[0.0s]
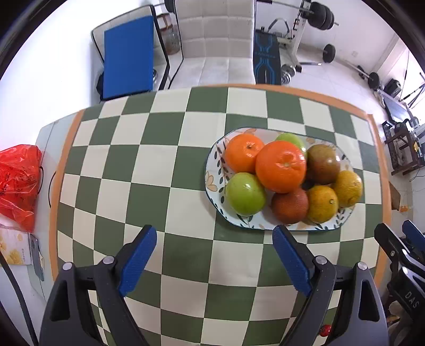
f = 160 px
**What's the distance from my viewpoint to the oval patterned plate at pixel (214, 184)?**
24.0 centimetres

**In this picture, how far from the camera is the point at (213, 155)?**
24.5 centimetres

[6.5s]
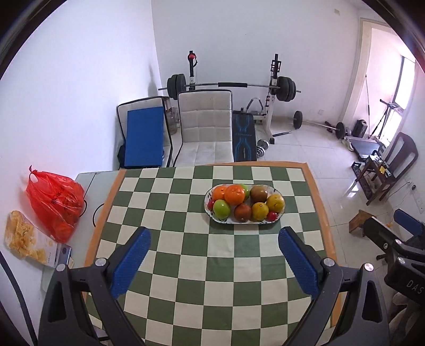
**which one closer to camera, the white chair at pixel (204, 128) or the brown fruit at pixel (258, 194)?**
The brown fruit

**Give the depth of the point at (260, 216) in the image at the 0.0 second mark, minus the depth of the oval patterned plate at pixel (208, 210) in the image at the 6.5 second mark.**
-29.1 centimetres

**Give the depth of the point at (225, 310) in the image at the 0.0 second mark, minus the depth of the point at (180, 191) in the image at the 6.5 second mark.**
-39.4 centimetres

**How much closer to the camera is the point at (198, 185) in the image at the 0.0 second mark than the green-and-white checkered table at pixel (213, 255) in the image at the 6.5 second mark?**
18.5 centimetres

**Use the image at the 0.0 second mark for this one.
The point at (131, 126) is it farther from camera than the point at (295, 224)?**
Yes

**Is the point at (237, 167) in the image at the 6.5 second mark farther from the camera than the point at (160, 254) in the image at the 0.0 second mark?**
Yes

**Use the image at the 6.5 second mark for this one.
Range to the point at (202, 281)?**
39.7 centimetres

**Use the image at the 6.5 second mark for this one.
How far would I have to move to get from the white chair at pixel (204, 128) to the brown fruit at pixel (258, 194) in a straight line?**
85.9 centimetres

